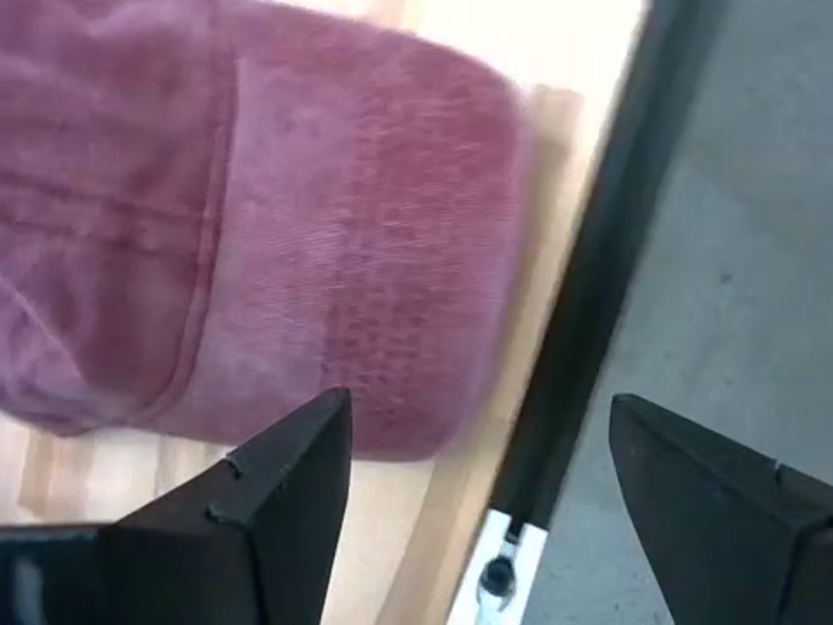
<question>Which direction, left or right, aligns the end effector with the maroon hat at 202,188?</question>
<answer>left</answer>
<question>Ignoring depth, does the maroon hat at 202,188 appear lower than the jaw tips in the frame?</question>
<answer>no</answer>
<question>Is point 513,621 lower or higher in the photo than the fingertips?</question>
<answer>lower</answer>
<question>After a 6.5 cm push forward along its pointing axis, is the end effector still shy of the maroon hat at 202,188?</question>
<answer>no</answer>
